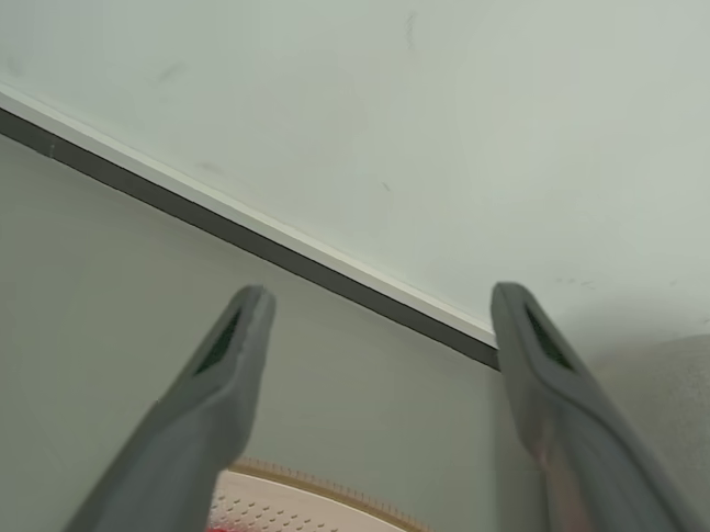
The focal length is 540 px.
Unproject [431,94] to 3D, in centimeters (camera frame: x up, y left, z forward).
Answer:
(18.7, -8.3, 58.0)

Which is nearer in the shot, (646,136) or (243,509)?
(243,509)

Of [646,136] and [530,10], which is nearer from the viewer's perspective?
[530,10]

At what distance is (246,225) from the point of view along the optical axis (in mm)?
726

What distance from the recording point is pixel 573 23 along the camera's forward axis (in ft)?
1.679

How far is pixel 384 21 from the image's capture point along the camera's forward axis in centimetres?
53.7

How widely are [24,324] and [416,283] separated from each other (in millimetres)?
481

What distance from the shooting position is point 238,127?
64.3 cm

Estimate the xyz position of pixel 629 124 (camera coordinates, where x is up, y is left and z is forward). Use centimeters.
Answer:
(15.4, -29.8, 57.1)

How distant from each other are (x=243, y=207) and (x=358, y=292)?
0.206 m

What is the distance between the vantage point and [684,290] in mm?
710

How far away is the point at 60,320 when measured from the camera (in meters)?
0.576

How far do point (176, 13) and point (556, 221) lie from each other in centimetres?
50.0

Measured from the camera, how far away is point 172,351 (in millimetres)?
616

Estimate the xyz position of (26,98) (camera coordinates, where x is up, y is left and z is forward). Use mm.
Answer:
(204, 398, 649)

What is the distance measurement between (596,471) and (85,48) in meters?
0.686

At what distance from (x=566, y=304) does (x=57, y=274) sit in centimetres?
65.4

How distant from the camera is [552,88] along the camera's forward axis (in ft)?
1.827

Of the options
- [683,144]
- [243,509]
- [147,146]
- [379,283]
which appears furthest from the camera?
[379,283]

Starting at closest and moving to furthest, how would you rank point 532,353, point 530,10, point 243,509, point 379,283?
point 532,353 → point 243,509 → point 530,10 → point 379,283

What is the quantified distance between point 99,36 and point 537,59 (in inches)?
18.66

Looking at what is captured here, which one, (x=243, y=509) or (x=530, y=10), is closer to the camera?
(x=243, y=509)

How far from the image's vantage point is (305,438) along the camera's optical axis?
2.062ft
